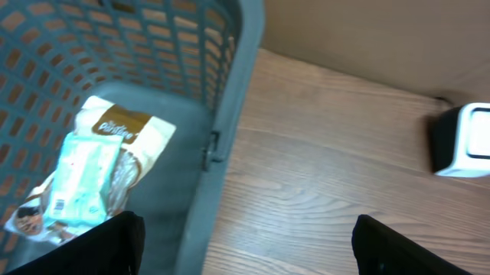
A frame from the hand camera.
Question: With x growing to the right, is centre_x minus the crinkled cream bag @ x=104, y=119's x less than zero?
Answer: no

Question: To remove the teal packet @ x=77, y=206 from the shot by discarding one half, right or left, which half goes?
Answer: left

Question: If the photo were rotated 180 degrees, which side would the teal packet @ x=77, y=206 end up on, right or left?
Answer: right

